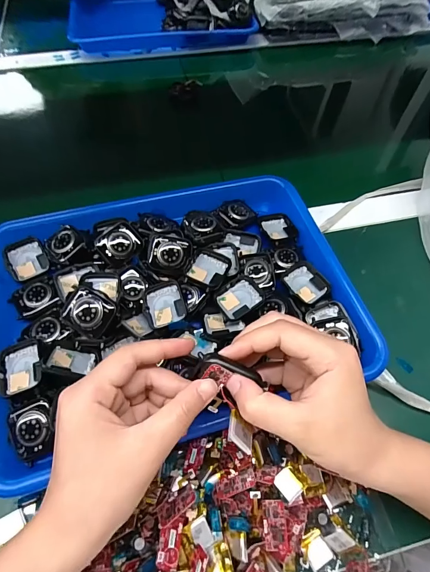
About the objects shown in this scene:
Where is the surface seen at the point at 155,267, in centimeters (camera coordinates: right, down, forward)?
(-5.6, -1.7, 32.9)

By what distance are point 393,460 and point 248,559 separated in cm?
11.5

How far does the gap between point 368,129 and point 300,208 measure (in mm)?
1545

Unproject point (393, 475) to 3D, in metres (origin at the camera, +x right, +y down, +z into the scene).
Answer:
(0.112, 0.119, 0.217)

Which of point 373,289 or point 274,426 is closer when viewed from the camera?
point 274,426

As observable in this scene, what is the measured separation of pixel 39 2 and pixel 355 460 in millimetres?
980

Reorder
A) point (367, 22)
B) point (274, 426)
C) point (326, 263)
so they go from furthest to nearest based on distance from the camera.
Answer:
1. point (367, 22)
2. point (326, 263)
3. point (274, 426)

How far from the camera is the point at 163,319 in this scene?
0.31 meters

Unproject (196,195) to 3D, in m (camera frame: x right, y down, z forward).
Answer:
(-0.020, -0.101, 0.386)

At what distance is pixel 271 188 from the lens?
39.3 cm

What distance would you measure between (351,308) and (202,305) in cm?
13.6

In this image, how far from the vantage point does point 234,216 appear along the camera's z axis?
0.37m

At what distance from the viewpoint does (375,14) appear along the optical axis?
61.3 centimetres

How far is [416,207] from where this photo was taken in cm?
42.6

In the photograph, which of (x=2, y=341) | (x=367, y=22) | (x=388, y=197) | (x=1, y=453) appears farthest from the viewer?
(x=367, y=22)

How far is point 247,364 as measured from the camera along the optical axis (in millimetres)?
251

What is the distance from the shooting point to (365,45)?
0.66 metres

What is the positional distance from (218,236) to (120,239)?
0.09 metres

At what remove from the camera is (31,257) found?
0.35 m

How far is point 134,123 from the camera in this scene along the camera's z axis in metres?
1.11

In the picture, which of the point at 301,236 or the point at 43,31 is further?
the point at 43,31

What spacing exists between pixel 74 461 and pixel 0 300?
192mm

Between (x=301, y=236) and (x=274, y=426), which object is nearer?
(x=274, y=426)
